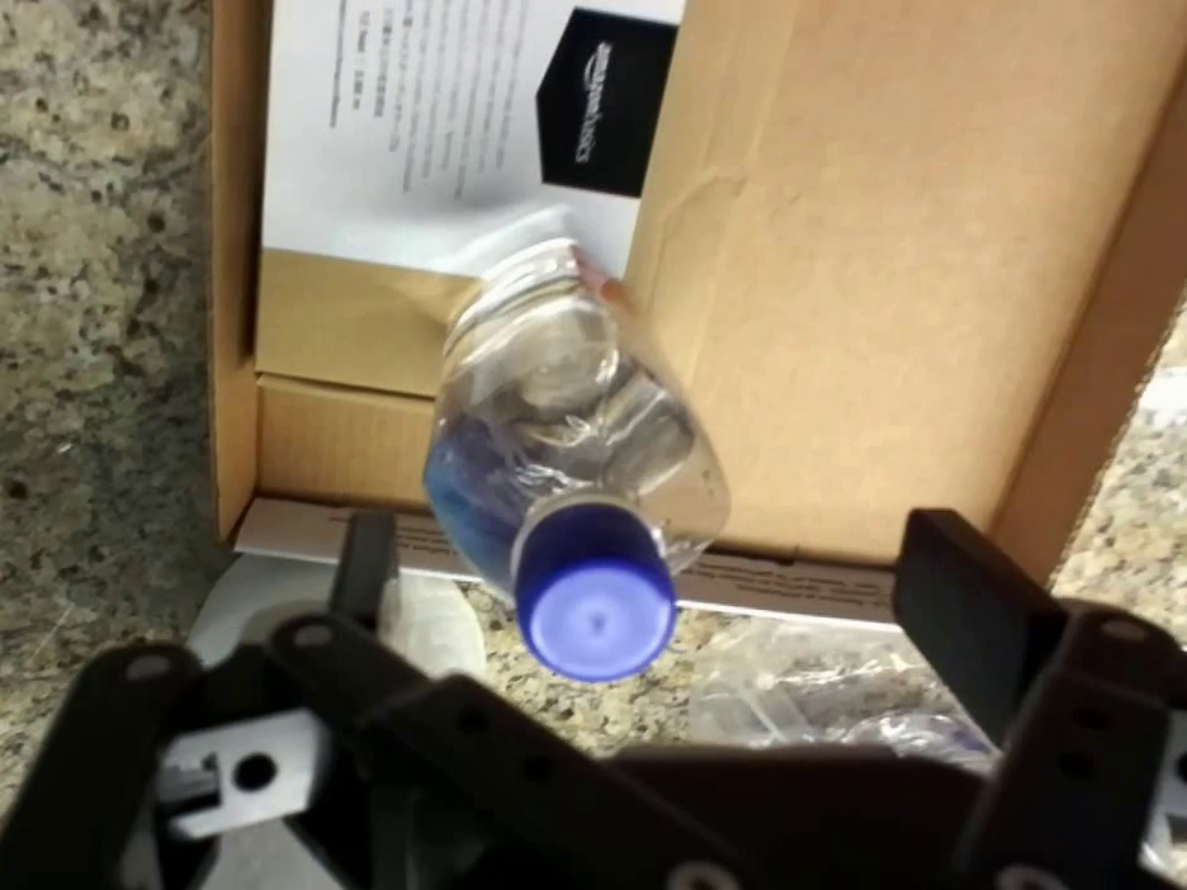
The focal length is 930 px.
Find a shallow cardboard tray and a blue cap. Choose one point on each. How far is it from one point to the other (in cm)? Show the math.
Shallow cardboard tray: pixel (1126, 315), depth ~ 33.4 cm
Blue cap: pixel (596, 621), depth ~ 17.1 cm
Offset in the image plane ~ 22.6 cm
Depth offset = 33.4 - 17.1 = 16.3 cm
Straight-line distance = sqrt(offset in the image plane**2 + depth offset**2) = sqrt(22.6**2 + 16.3**2) = 27.9 cm
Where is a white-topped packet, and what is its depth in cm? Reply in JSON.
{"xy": [435, 138], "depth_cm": 30.8}
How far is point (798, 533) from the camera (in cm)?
39.9
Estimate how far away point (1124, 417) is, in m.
0.331
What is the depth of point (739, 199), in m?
0.317
